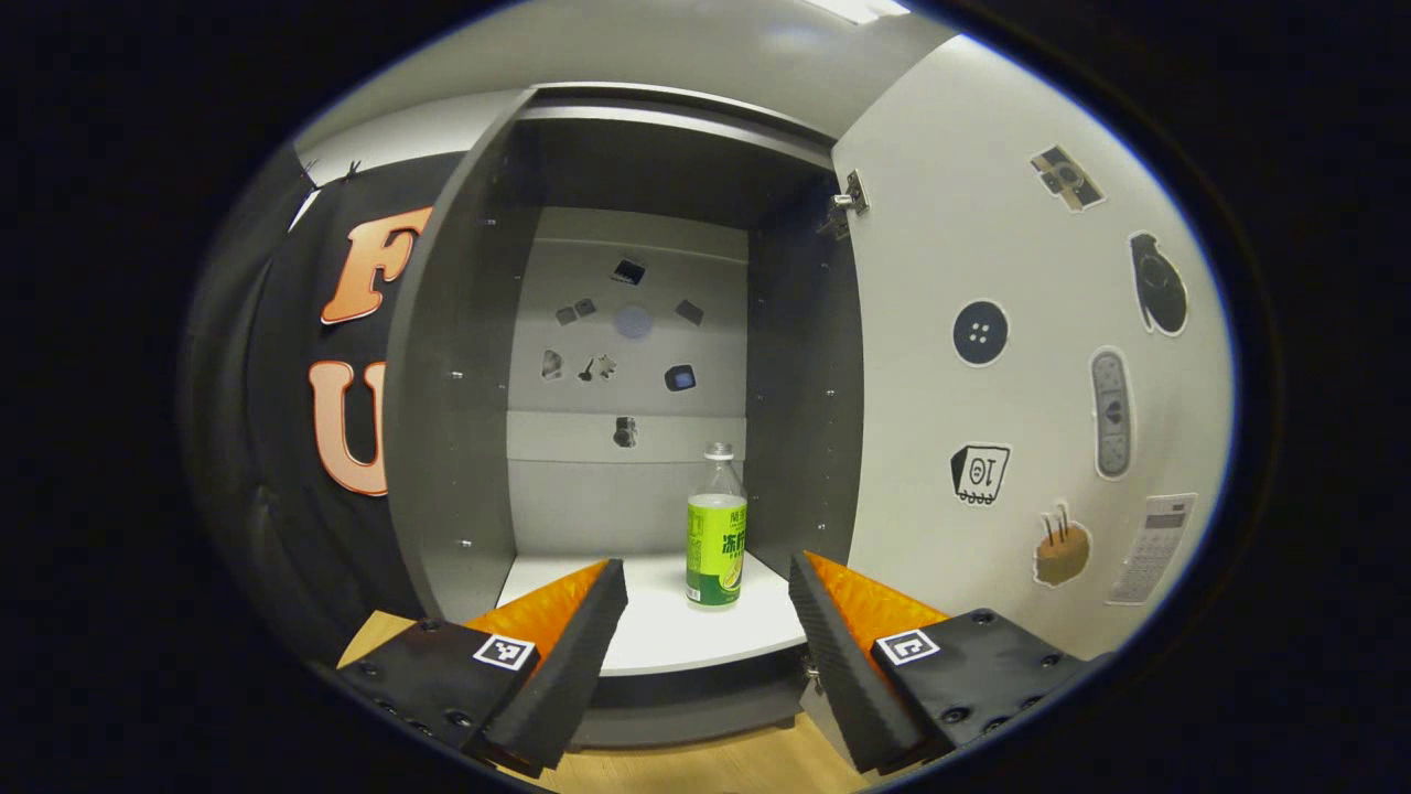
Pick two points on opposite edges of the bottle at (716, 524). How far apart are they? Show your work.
Actual size ~ 5.9 cm
Opposite edges: (686, 523), (745, 525)
Size in the image = sqrt((745 - 686)**2 + (525 - 523)**2) = 59 px
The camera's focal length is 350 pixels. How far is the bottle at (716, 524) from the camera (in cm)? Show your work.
Distance from the camera = focal length * actual size / size in the image = 350 * 5.9 / 59 = 35.0 cm
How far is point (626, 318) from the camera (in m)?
0.507
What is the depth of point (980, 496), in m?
0.176
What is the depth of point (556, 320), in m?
0.472
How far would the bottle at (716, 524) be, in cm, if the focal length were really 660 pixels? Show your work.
Distance from the camera = focal length * actual size / size in the image = 660 * 5.9 / 59 = 66.0 cm
